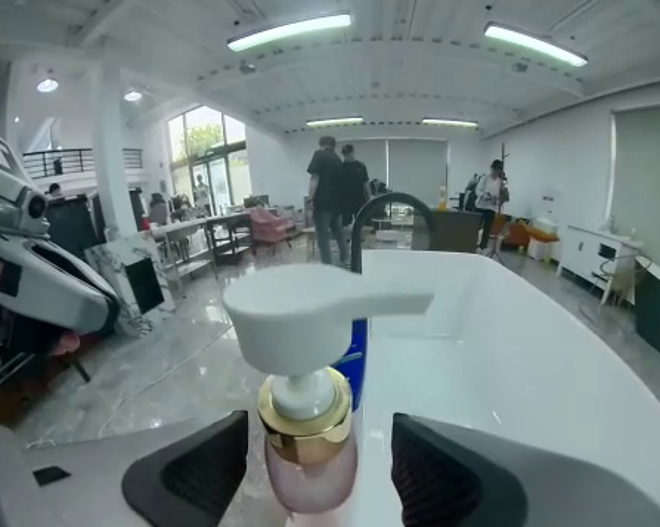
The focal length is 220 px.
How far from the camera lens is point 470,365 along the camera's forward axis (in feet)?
2.97

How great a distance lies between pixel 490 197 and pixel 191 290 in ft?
14.63

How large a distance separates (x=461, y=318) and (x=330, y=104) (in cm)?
466.3

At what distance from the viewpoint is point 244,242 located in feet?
12.71

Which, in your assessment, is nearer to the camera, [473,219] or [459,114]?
[473,219]

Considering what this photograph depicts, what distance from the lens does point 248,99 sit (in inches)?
140.22

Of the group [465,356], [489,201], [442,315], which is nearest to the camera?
[465,356]

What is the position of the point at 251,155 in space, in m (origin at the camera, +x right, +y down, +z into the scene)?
(-1.897, -2.735, 5.227)

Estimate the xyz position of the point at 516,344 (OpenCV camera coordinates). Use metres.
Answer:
(0.736, 0.288, 0.697)

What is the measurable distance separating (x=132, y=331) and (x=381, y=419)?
1999mm

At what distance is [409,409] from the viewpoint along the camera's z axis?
0.72m

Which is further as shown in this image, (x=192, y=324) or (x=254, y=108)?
(x=254, y=108)

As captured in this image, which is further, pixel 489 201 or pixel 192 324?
pixel 489 201

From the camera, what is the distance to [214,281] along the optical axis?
104.98 inches

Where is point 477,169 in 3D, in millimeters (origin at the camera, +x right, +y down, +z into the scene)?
(3732, -2500, 5079)

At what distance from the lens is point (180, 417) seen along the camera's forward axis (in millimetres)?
789

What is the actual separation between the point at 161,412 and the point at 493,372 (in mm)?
1595

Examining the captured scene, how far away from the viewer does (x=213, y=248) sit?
304.5cm

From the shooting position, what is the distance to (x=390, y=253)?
3.984 ft

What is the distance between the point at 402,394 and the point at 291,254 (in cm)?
326.7

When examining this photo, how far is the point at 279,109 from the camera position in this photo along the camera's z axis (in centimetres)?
416.4

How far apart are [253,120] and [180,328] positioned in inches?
173.54

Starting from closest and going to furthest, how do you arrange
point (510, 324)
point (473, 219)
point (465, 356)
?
point (510, 324), point (465, 356), point (473, 219)
